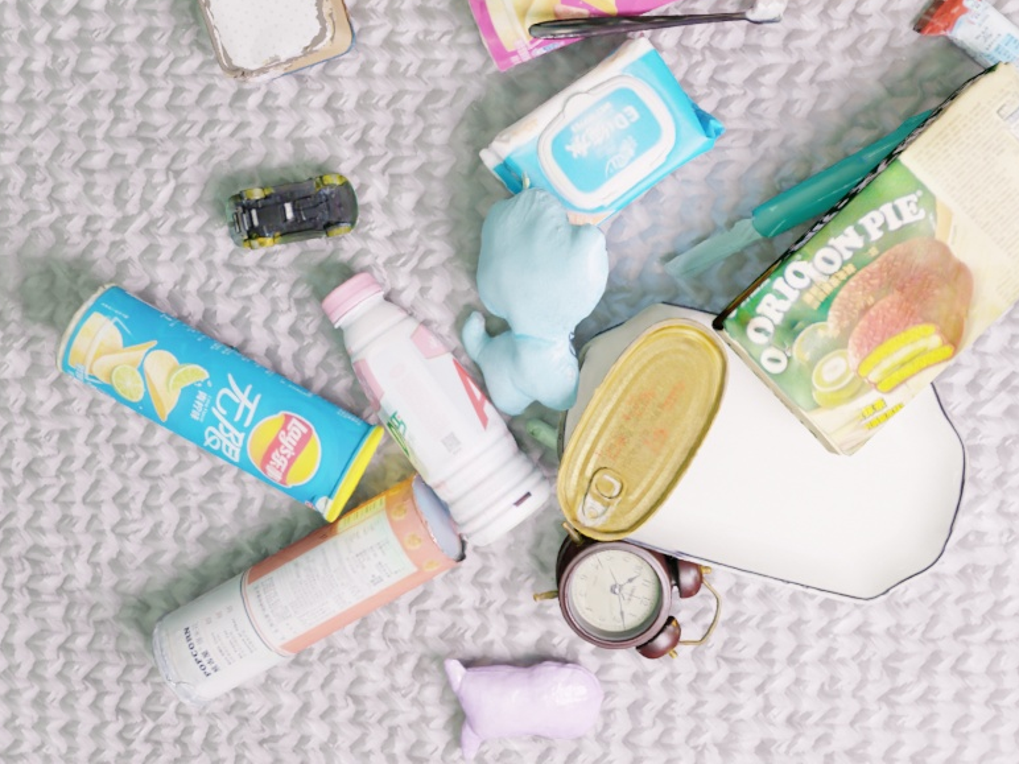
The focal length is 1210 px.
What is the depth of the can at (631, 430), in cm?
76.5
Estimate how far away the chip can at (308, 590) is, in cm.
83.3
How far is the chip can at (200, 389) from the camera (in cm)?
81.2
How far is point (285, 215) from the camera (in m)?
0.808
